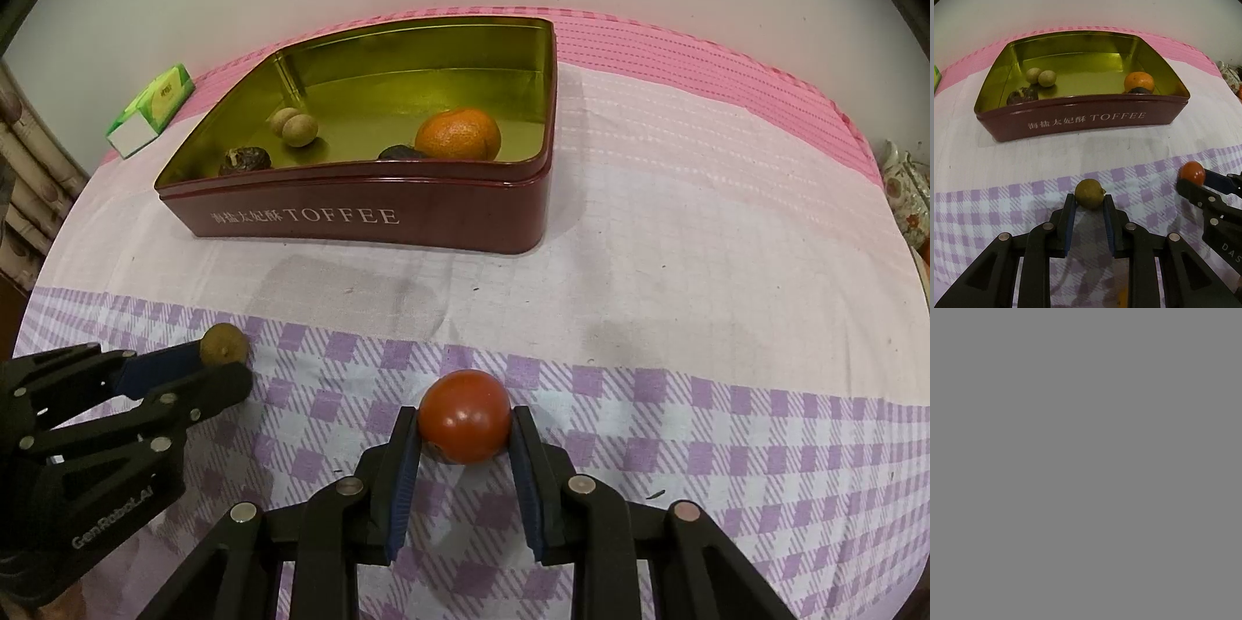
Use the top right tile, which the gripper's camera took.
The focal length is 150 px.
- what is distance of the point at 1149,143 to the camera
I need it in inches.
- roughly 6.1 inches
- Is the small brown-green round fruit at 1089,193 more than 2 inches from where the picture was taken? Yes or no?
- yes
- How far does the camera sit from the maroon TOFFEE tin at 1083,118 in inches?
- roughly 5.4 inches
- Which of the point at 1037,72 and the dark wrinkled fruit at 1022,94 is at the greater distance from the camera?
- the point at 1037,72
